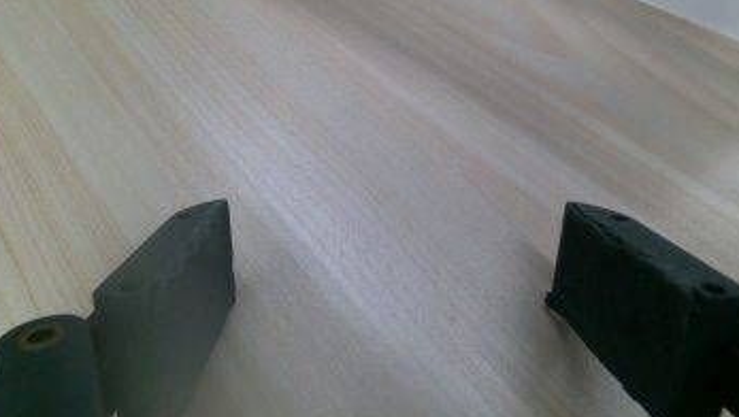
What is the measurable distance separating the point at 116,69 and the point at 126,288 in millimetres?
103

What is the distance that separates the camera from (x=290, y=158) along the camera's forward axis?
122 mm

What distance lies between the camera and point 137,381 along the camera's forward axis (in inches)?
2.47

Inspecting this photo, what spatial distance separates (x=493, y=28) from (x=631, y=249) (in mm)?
100

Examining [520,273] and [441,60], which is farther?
[441,60]

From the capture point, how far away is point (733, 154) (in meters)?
0.13

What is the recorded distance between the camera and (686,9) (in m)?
0.16

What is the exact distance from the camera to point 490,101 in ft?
0.44

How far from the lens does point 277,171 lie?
0.12 metres

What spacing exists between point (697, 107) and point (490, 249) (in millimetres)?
80

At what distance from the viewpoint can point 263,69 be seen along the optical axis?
0.452 ft

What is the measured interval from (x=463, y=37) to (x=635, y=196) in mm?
69

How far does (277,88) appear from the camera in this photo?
13.4 centimetres

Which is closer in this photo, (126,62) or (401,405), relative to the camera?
(401,405)

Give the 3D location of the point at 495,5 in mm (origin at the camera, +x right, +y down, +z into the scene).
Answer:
(42, -68, 154)

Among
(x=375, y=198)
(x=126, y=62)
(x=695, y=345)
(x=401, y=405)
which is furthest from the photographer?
(x=126, y=62)

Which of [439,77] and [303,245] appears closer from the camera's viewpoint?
[303,245]

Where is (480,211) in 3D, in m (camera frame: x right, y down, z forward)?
(0.028, 0.001, 0.116)

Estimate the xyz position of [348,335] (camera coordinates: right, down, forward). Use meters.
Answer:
(-0.005, 0.028, 0.101)

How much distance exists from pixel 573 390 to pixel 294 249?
67mm

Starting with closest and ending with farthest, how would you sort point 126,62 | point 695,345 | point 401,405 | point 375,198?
point 695,345
point 401,405
point 375,198
point 126,62

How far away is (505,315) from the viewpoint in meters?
0.10

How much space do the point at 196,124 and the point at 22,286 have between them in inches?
2.27
